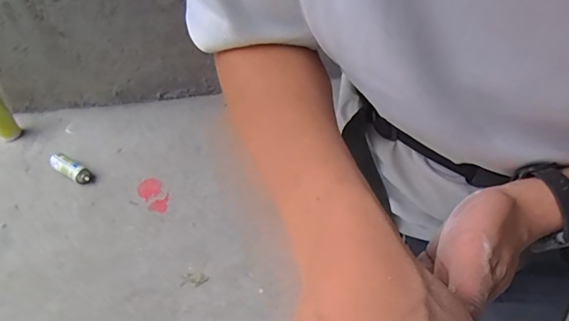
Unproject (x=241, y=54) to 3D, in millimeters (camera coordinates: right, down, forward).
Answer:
(-33, -83, 350)

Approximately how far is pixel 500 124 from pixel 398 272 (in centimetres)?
13.8

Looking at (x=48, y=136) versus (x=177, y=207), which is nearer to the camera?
(x=177, y=207)

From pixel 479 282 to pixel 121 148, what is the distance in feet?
5.59

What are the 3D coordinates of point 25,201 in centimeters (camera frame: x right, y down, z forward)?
(-90.8, 14.5, 156.2)

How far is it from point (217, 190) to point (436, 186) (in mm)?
1256

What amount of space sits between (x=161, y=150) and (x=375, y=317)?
1681 millimetres

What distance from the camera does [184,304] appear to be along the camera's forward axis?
51.27 inches

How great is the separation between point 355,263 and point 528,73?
0.15 metres

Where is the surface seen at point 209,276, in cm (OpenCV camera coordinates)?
(-22.8, 35.5, 136.1)

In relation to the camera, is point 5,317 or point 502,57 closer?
point 502,57

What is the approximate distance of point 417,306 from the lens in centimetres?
19.8

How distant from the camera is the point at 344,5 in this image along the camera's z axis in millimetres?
254

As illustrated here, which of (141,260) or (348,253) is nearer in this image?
(348,253)

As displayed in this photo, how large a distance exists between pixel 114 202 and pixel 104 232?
4.79 inches

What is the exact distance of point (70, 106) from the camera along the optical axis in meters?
1.92

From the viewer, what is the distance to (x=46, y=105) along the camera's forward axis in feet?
6.17

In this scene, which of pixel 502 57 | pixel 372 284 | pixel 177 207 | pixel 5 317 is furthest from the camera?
pixel 177 207

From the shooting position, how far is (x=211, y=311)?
1279mm

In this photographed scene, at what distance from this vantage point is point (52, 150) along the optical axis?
1.71 meters

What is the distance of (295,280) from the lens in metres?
1.31

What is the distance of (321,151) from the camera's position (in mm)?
275

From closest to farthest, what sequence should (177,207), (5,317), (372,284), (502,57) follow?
(372,284) → (502,57) → (5,317) → (177,207)
